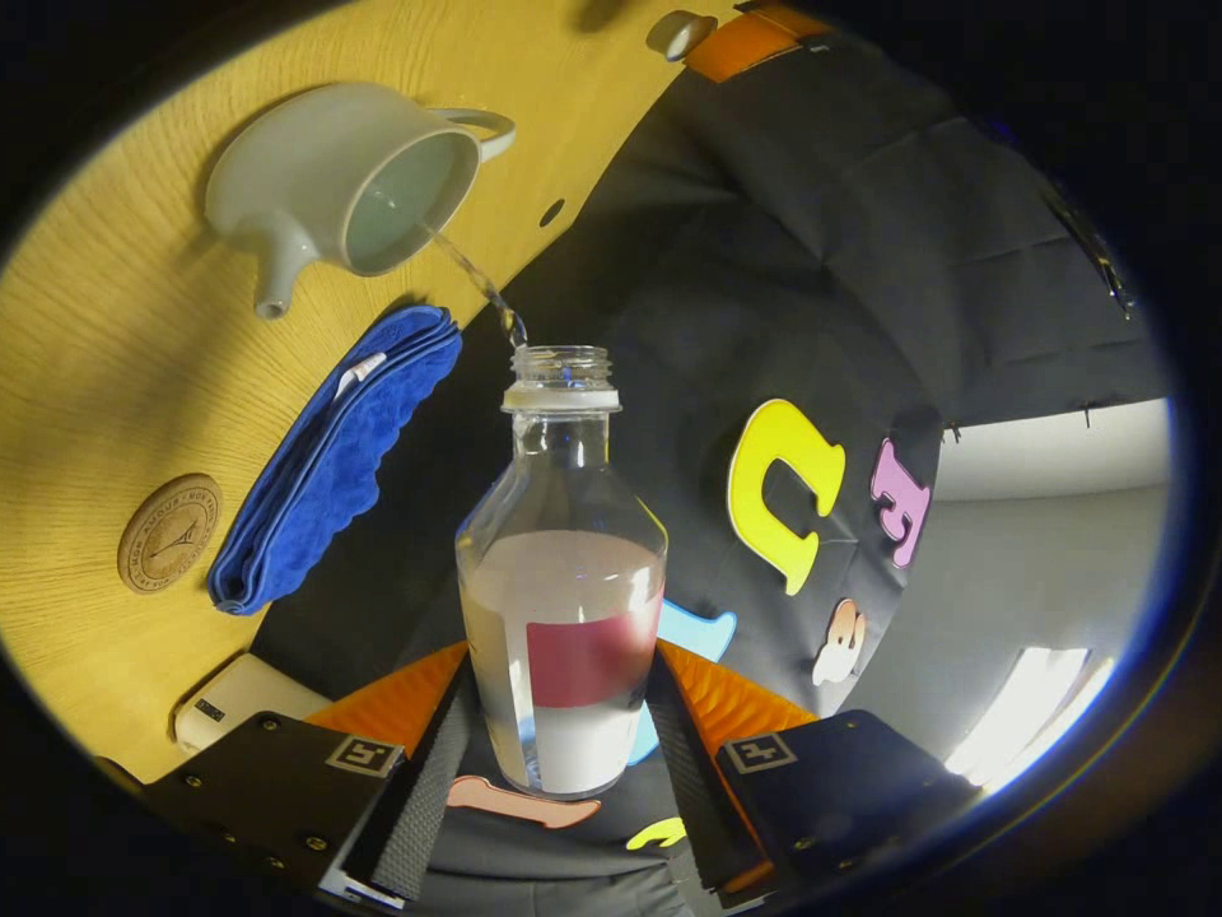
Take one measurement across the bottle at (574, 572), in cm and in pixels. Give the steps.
Real span ≈ 4.6 cm
Endpoints: (458, 572), (663, 572)
Apparent span = 663 − 458 = 205 px
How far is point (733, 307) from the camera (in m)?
0.545
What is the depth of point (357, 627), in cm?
35.0
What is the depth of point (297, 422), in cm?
20.2
